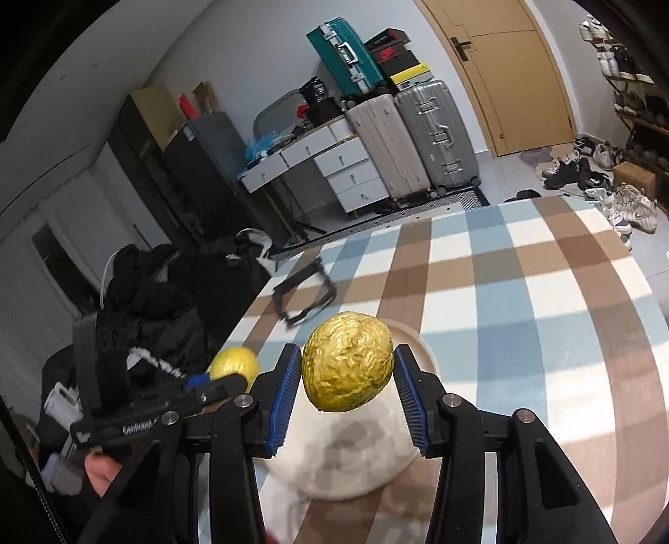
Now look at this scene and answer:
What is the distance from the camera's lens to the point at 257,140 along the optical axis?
74.12 inches

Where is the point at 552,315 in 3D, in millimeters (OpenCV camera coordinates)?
(207, 26, 196)

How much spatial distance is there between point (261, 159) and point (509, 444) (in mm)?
2041

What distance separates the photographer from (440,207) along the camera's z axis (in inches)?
55.97

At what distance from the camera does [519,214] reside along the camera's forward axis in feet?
1.101

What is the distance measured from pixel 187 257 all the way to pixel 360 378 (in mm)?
886

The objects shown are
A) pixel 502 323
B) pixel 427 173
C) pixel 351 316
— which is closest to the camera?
pixel 351 316

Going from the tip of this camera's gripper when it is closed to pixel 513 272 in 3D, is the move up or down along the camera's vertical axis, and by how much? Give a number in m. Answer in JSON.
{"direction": "up", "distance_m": 0.057}

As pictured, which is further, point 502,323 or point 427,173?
point 427,173

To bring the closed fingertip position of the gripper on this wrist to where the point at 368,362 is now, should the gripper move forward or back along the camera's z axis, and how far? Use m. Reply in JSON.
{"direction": "back", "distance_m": 0.026}

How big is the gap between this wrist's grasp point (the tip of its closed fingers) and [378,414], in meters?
0.125

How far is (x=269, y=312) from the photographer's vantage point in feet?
1.577

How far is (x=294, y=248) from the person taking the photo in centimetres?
207.1

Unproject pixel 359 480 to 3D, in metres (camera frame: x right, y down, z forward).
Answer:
(0.011, 0.158, 0.170)

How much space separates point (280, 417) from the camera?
7.9 cm

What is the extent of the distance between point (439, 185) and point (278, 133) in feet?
4.586

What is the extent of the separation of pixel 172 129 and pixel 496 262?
9.215 feet

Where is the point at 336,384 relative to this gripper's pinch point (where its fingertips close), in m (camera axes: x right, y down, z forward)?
(-0.005, 0.003, -0.027)

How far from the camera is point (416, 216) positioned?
1489mm

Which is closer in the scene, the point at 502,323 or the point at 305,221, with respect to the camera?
the point at 502,323

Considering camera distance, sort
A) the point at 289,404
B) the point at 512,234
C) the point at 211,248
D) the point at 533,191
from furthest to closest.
1. the point at 533,191
2. the point at 211,248
3. the point at 512,234
4. the point at 289,404

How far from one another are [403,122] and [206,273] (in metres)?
1.365

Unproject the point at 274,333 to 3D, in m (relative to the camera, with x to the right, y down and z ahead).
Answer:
(-0.122, 0.074, 0.418)

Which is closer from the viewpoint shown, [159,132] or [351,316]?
[351,316]

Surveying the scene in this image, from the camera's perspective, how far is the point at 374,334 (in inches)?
4.37

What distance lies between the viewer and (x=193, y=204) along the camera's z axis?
6.390 ft

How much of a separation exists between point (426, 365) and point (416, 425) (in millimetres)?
151
